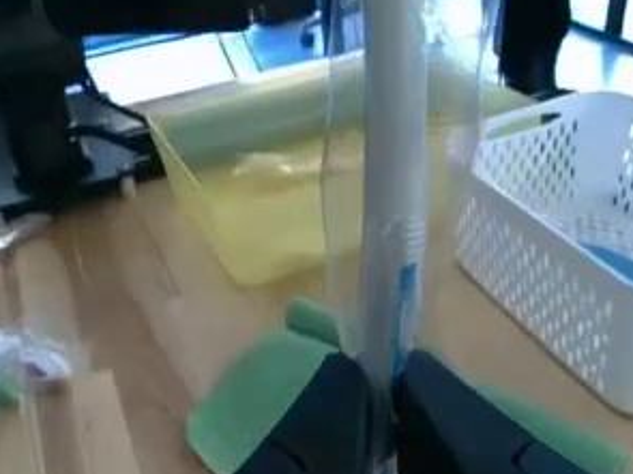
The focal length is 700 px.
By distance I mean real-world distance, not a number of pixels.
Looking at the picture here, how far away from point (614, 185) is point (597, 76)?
256.4 cm

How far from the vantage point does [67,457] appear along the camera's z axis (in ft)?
1.146

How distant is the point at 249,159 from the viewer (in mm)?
575

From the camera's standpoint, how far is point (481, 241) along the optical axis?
411 millimetres

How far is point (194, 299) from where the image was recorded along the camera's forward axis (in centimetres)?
45.2

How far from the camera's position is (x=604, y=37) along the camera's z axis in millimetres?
3142

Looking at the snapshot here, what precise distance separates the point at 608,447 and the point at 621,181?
224 millimetres

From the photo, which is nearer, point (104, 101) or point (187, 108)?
point (187, 108)

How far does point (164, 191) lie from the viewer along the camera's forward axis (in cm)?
57.5

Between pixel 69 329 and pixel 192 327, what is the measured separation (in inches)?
3.12

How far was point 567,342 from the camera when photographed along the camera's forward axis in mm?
361

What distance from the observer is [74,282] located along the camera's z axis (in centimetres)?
47.9

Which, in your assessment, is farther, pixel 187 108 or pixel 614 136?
pixel 187 108

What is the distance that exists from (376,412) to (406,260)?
0.021m

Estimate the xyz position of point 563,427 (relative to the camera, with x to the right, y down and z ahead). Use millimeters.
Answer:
(118, 91, 328)

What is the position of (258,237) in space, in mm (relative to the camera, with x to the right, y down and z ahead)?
(-36, 0, 440)

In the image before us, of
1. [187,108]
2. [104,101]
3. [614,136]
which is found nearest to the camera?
[614,136]

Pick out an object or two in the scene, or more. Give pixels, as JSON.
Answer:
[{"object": "wrapped toothbrush", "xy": [385, 127]}]
